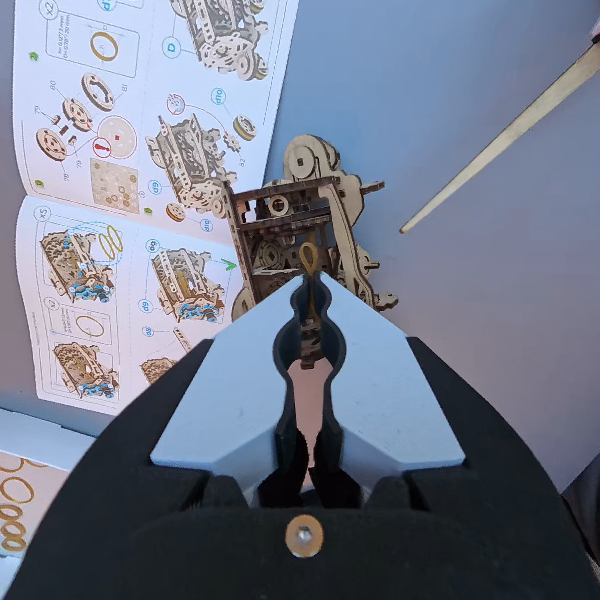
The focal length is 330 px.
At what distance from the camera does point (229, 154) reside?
0.629ft

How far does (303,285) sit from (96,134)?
162mm

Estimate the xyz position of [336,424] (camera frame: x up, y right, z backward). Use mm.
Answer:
(-27, 8, -71)

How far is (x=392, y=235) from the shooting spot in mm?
200

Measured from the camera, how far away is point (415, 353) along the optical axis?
0.088m

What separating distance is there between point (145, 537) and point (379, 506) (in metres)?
0.037

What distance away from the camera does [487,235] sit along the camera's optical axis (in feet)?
0.639

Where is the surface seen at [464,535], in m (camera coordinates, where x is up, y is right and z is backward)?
(-0.036, 0.025, -0.048)

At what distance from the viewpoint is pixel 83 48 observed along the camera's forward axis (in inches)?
7.23

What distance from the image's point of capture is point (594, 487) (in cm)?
24.4

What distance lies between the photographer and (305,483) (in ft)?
0.884

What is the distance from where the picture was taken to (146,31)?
179 millimetres

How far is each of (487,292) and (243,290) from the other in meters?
0.155

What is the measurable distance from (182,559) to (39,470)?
0.330 meters

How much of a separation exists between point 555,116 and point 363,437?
206 mm

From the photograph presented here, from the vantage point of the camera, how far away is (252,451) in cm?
6.8

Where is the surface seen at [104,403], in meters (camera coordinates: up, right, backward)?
(-0.080, -0.148, -0.257)
